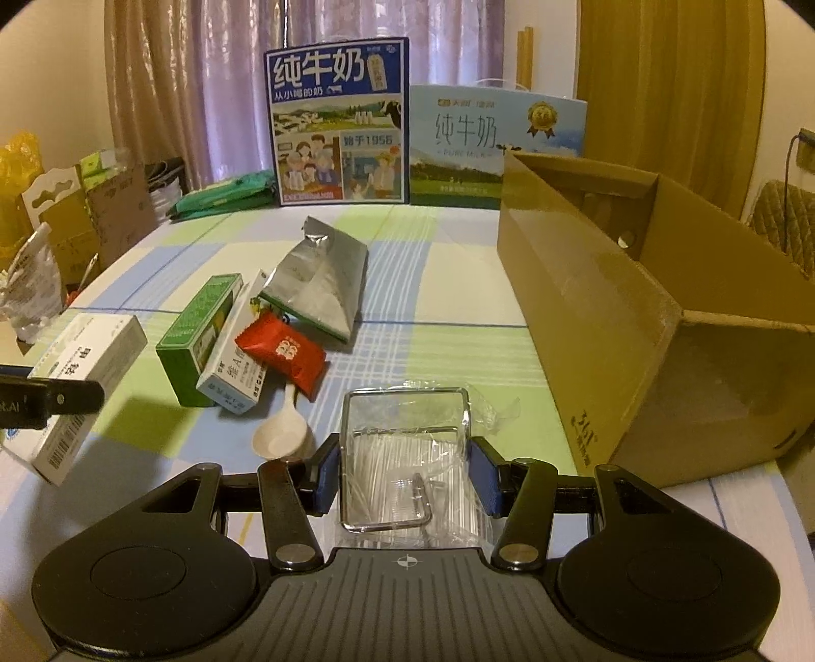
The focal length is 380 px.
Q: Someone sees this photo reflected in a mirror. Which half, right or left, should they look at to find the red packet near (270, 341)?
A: Right
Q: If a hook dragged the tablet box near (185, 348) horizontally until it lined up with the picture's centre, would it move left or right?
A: Right
